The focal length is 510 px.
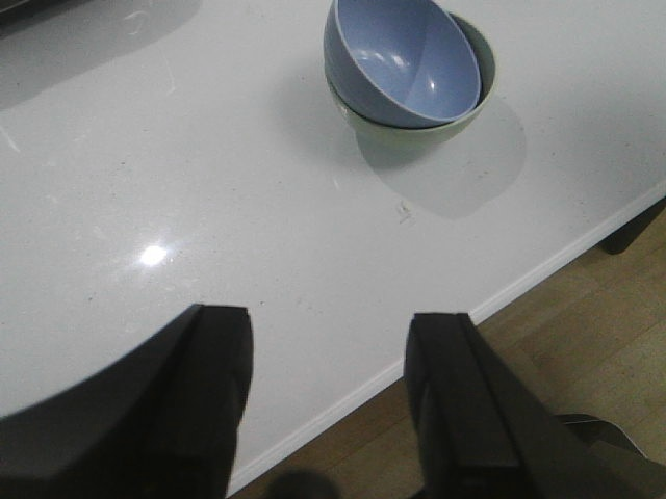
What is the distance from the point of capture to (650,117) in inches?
16.98

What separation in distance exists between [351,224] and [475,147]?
0.126 metres

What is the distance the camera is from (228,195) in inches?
16.37

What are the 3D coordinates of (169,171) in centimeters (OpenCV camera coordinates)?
(-13.8, -4.7, 42.9)

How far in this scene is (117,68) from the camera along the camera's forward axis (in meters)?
0.486

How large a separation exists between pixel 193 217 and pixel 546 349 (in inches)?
34.37

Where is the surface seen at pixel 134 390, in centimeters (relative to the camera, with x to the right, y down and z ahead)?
(-3.1, 2.5, 8.0)

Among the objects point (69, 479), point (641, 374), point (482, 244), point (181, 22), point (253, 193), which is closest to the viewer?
point (69, 479)

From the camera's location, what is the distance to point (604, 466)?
0.230ft

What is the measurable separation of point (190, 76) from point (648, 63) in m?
0.414

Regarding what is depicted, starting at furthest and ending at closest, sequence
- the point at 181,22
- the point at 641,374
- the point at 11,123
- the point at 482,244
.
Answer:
1. the point at 641,374
2. the point at 181,22
3. the point at 11,123
4. the point at 482,244

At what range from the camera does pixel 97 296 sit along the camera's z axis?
381 millimetres

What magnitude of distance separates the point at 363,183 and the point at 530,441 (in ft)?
1.140

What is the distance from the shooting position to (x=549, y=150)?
0.422 m

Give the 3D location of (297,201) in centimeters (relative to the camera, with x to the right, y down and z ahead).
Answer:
(-3.0, -2.0, 41.1)

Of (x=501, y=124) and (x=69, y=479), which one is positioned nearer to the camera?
(x=69, y=479)

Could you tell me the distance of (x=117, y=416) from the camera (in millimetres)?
73

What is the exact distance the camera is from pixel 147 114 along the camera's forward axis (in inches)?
18.05

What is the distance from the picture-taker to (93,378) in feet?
0.269

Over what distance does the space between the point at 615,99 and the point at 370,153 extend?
21.6 cm

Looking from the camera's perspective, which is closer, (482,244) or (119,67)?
(482,244)

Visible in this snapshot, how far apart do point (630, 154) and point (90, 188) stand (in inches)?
17.40

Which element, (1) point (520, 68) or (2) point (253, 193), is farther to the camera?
(1) point (520, 68)
